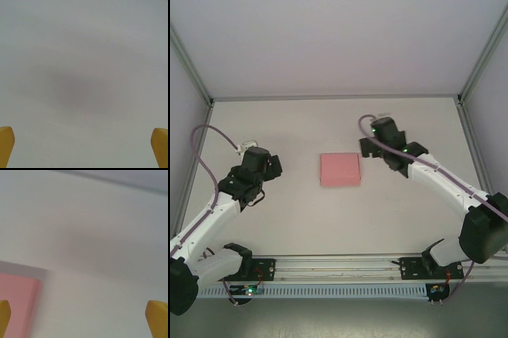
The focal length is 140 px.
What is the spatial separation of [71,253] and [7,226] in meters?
0.161

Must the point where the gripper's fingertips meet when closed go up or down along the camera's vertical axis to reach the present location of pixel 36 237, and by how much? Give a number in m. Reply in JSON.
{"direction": "up", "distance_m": 0.075}

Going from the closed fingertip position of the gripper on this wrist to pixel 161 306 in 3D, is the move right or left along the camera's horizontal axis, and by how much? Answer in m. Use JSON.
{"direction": "right", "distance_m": 0.049}

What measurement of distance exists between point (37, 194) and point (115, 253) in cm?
25.7

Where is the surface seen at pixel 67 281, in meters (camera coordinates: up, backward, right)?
(-0.056, -0.283, -0.034)

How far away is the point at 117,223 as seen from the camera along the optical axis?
362mm

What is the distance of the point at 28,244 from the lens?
300 millimetres

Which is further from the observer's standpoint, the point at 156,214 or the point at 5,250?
the point at 156,214

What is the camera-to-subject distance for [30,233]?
12.25 inches

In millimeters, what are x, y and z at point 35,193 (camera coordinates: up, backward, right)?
(162, -358, -130)

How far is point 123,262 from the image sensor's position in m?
0.320

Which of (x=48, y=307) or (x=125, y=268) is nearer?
(x=48, y=307)

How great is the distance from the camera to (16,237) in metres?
0.302

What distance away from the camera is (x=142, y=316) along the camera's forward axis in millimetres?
279

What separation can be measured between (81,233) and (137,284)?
171 mm

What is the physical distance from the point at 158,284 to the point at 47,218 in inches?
11.90

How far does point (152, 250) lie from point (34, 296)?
11.59 inches

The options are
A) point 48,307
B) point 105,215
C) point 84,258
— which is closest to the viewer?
point 48,307

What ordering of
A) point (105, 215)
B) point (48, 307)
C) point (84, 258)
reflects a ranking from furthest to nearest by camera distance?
point (105, 215)
point (84, 258)
point (48, 307)

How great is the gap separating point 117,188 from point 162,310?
0.411 meters

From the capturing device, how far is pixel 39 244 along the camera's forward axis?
30.4 centimetres

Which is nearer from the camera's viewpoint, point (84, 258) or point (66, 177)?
point (84, 258)

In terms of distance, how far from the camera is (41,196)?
357mm

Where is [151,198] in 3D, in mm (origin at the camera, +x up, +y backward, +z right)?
(168, -419, 203)

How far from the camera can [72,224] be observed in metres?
0.339

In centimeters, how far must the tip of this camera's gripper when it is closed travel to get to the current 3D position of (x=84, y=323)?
18.9

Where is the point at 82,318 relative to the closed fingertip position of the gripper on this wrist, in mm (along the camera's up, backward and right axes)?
(-87, -166, 0)
